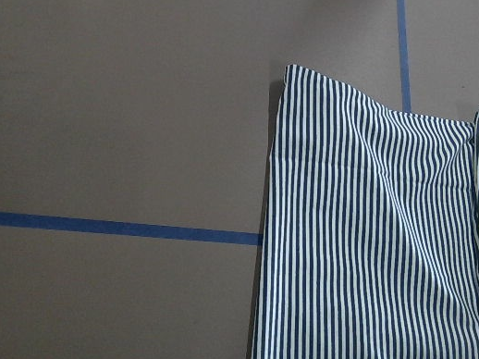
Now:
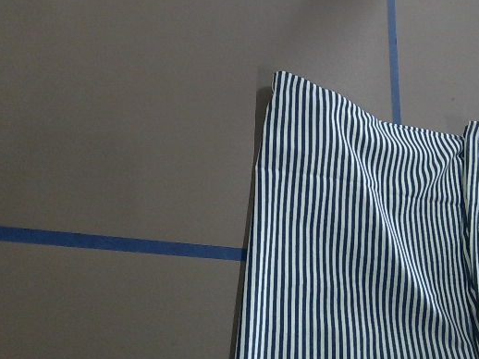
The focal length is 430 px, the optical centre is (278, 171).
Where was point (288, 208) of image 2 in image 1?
[302, 195]
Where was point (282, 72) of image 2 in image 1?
[293, 66]
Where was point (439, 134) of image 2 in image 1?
[449, 121]
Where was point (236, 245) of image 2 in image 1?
[252, 231]
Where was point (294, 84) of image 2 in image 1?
[305, 77]
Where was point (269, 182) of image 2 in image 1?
[283, 171]
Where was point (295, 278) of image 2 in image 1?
[309, 261]
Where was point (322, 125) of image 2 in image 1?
[333, 115]
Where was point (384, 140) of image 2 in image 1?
[394, 128]
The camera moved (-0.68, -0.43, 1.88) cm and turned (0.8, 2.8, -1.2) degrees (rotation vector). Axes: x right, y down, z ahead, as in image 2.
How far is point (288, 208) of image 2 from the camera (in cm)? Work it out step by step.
Same point in image 1: (302, 195)
Lens distortion: small
Without the rotation = (302, 195) rotated by (-0.8, -2.8, 1.2) degrees = (280, 201)
Shift in x = 280 - 288 = -8 px, too small to triangulate
Estimated depth ≈ 36.5 cm
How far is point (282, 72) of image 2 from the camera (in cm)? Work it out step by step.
Same point in image 1: (293, 66)
Lens distortion: small
Without the rotation = (293, 66) rotated by (-0.8, -2.8, 1.2) degrees = (274, 73)
Shift in x = 274 - 282 = -8 px, too small to triangulate
Estimated depth ≈ 39.3 cm
